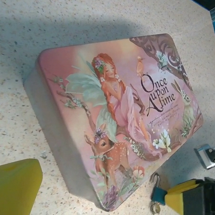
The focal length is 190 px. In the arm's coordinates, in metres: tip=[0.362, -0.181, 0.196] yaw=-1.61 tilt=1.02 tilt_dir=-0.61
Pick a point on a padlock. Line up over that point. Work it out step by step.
Padlock: pixel (158, 194)
Spot straight below the gripper: (33, 164)
Offset right in the picture ≈ 0.216 m
Offset up in the picture ≈ -0.051 m
Picture right, in the arm's axes = (cos(yaw), sin(yaw)) = (cos(-1.61), sin(-1.61)) = (-0.039, -0.999)
Picture up, in the arm's axes = (-sin(yaw), cos(yaw)) = (0.999, -0.039)
Move = offset right × picture right + offset up × picture up = 0.216 × (-0.039, -0.999) + (-0.051) × (0.999, -0.039) = (-0.059, -0.214) m
Goal = tip + move = (0.362, -0.181) + (-0.059, -0.214) = (0.303, -0.395) m
Distance to move = √((-0.059)² + (-0.214)²) = 0.222 m
Lined up to begin with (within 0.02 m)? 0.222 ≥ 0.02, so no
